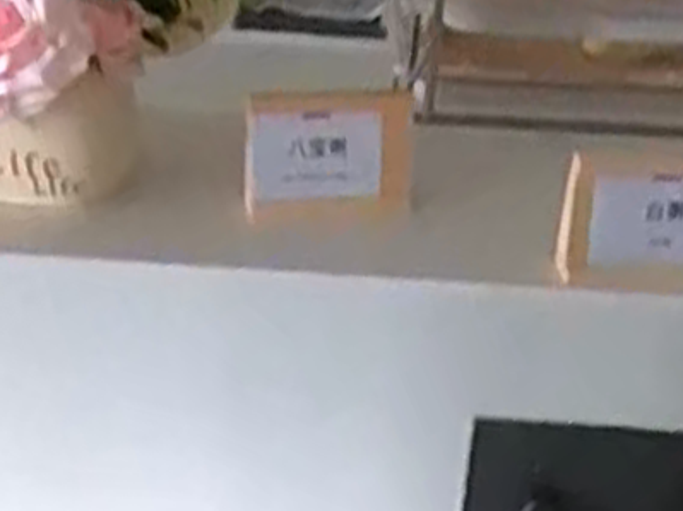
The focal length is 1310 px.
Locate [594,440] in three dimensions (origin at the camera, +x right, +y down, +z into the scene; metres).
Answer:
(0.141, 0.103, 0.726)

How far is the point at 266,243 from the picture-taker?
2.473 feet

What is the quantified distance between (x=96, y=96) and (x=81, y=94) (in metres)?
0.015

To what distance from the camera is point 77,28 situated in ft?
2.132

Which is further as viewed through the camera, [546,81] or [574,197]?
[546,81]

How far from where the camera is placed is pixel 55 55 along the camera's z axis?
0.650m

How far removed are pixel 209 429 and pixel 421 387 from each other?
0.130m

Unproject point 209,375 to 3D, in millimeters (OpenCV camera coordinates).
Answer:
(-76, 69, 747)

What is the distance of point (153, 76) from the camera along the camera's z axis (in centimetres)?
72.4

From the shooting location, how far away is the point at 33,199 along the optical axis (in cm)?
73.1

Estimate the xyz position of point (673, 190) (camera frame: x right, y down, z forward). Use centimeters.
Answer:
(17.2, -3.3, 68.2)

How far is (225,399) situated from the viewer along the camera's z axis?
759mm

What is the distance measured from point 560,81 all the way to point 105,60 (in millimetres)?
560

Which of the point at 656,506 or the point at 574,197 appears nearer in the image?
the point at 574,197

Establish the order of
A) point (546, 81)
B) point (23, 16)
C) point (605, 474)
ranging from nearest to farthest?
point (23, 16), point (605, 474), point (546, 81)

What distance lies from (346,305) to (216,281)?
0.073 metres

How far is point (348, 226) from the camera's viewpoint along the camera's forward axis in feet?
2.517

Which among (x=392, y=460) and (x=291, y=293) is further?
(x=392, y=460)

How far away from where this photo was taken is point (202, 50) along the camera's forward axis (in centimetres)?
74.8

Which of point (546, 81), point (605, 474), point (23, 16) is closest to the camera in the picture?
point (23, 16)

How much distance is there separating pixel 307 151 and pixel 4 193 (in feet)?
0.561

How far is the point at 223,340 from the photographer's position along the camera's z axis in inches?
28.63

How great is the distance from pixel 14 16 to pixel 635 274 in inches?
13.71
